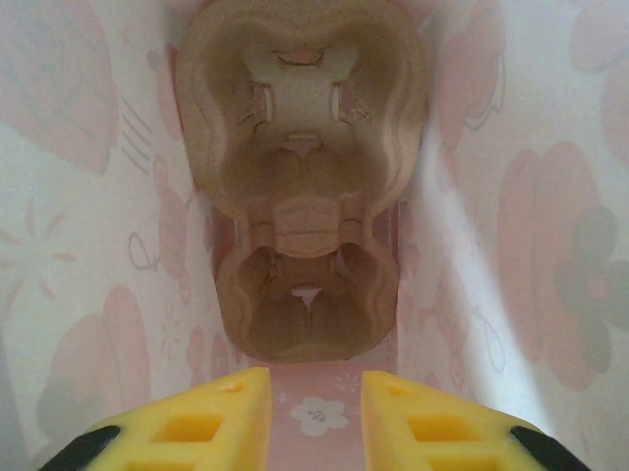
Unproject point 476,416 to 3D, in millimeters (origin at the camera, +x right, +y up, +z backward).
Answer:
(28, -31, -67)

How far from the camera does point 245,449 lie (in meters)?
0.065

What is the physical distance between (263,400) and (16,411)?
4.4 centimetres

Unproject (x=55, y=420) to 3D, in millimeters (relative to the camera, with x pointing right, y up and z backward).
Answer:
(-50, -35, -74)

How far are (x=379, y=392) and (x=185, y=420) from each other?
1.48 inches

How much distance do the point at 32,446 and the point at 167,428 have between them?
0.081ft

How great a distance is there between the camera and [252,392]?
7.7 centimetres

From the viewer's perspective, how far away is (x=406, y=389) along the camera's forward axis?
7.9cm

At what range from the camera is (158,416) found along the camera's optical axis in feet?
0.222

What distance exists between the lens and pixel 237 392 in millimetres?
78

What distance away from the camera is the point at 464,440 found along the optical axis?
2.66 inches

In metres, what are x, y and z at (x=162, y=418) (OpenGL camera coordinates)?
(-0.027, -0.032, -0.068)

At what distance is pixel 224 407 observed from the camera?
0.232 feet

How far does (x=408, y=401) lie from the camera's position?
73 millimetres

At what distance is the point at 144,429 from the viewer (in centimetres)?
6.4

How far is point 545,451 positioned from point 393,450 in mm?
22
